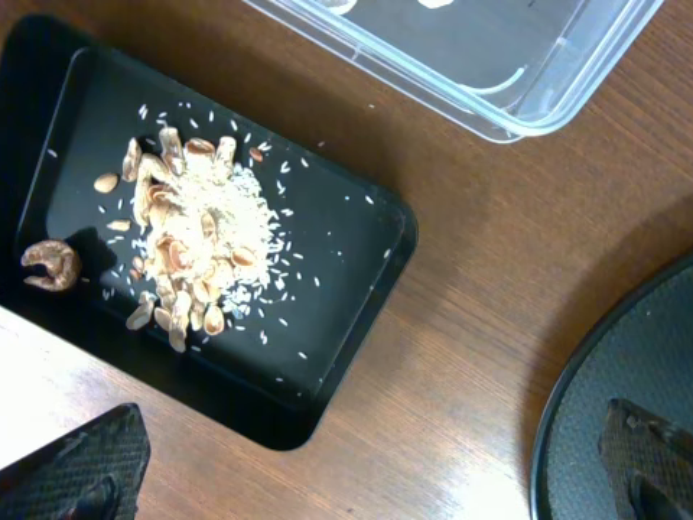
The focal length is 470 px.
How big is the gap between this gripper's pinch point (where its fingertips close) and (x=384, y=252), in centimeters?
22.1

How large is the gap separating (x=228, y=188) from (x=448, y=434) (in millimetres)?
229

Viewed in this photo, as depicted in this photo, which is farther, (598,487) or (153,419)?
(153,419)

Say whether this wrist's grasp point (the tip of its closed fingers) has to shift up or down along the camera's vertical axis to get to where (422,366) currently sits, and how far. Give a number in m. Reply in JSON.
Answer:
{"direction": "down", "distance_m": 0.040}

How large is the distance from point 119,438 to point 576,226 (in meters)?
0.28

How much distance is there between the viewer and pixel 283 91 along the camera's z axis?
304mm

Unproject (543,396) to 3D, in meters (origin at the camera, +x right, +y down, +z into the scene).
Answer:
(0.137, 0.094, 0.314)

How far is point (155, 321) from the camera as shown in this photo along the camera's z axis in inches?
13.74

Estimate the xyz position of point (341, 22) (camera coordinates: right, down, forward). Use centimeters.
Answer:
(-0.3, -14.3, 28.3)

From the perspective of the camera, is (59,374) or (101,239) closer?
(101,239)

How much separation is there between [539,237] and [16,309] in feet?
1.14

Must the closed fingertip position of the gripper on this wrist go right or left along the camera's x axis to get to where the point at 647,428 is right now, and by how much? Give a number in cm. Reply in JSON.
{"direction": "right", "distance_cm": 4.6}

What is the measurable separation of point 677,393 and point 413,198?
219 millimetres

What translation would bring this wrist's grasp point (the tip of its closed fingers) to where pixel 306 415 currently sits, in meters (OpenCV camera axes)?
(-0.034, 0.078, 0.247)

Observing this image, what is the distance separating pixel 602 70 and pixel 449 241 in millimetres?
136

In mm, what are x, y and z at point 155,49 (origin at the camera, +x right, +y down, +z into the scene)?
(-124, -137, 313)

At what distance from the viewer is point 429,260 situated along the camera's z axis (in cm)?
30.9

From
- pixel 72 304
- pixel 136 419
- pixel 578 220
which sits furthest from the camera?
pixel 72 304

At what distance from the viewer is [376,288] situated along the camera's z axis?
31.7 centimetres

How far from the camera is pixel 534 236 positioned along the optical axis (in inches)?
11.59

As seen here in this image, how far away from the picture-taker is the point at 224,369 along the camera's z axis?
0.35 m

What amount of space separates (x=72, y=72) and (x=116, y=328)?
0.576 feet

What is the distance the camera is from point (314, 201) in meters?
0.31

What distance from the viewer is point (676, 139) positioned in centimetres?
26.9

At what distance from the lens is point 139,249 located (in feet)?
1.11

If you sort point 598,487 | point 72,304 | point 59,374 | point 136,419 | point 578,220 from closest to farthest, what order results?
1. point 136,419
2. point 578,220
3. point 598,487
4. point 72,304
5. point 59,374

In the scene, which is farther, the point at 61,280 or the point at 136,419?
the point at 61,280
